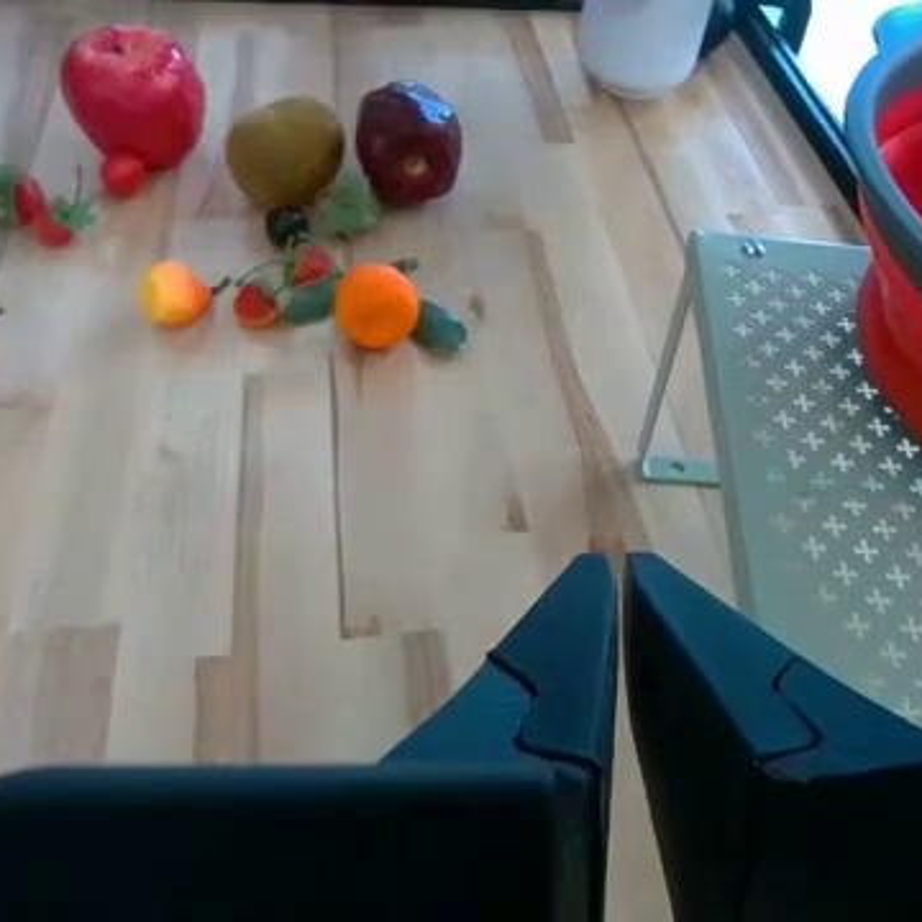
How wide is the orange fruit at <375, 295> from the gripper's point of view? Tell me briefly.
About 43 millimeters.
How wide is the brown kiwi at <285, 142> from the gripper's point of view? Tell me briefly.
About 70 millimeters.
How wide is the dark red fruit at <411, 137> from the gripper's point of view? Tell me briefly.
About 63 millimeters.
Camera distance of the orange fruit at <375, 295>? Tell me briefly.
425 millimeters from the camera.
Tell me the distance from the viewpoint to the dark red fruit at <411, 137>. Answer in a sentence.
It's about 486 millimeters away.
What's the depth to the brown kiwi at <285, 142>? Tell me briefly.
Estimated at 477 millimeters.
